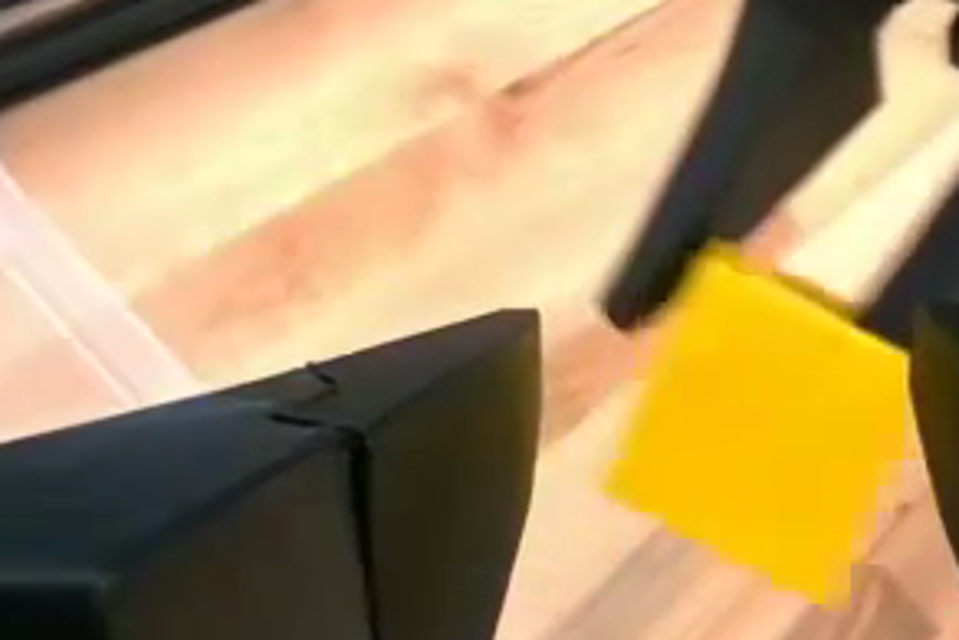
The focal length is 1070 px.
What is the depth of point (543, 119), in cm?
45.1
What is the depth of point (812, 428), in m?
0.13
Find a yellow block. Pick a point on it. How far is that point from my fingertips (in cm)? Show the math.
Where the fingertips would meet: pixel (723, 353), depth: about 11.0 cm
Yellow block: pixel (763, 451), depth: about 12.8 cm
Ahead = object depth - fingertip depth = 12.8 - 11.0 = 1.8 cm
Right of the fingertips: about 0.7 cm
Down from the fingertips: about 1.5 cm
Straight-line distance = sqrt(ahead^2 + right^2 + down^2) = sqrt(1.8^2 + 0.7^2 + 1.5^2) = 2.4 cm
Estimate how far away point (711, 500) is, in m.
0.13
